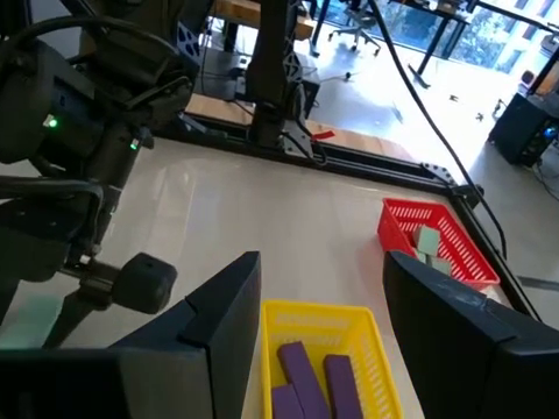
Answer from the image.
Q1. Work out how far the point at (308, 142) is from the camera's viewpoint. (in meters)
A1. Close to 0.665 m.

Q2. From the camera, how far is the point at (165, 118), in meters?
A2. Roughly 0.314 m.

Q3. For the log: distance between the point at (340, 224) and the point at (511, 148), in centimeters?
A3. Estimated: 327.5 cm.

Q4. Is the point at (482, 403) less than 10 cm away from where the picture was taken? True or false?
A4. true

